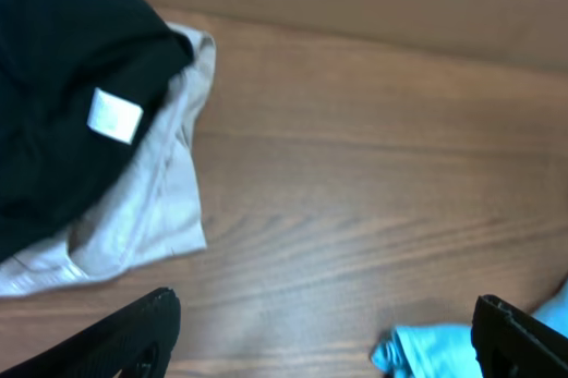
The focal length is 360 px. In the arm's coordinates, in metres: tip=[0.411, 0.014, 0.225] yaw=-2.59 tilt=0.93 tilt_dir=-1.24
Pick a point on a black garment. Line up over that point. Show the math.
Black garment: pixel (73, 39)
Going straight down, the gripper lands at: (249, 335)
Offset right in the image ≈ -0.155 m
Offset up in the image ≈ 0.189 m
Image right, in the arm's axes = (cos(yaw), sin(yaw)) = (cos(-2.59), sin(-2.59)) = (-0.852, -0.524)
Image up, in the arm's axes = (-sin(yaw), cos(yaw)) = (0.524, -0.852)
Move = offset right × image right + offset up × image up = -0.155 × (-0.852, -0.524) + 0.189 × (0.524, -0.852) = (0.231, -0.080) m
Target = tip + move = (0.411, 0.014) + (0.231, -0.080) = (0.642, -0.066) m
Distance to move = √(0.231² + (-0.080)²) = 0.244 m
Already lined up (within 0.02 m)? 0.244 ≥ 0.02, so no
